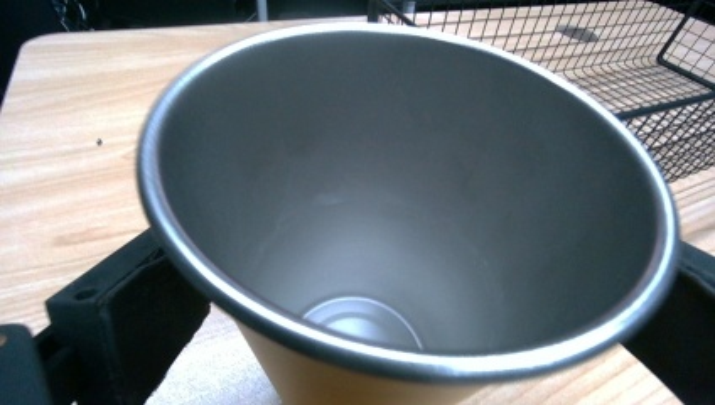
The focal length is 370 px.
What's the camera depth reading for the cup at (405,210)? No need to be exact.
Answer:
107 mm
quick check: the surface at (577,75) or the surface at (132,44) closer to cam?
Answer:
The surface at (132,44)
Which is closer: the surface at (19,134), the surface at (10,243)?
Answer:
The surface at (10,243)
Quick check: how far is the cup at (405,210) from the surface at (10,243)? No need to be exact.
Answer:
183 mm
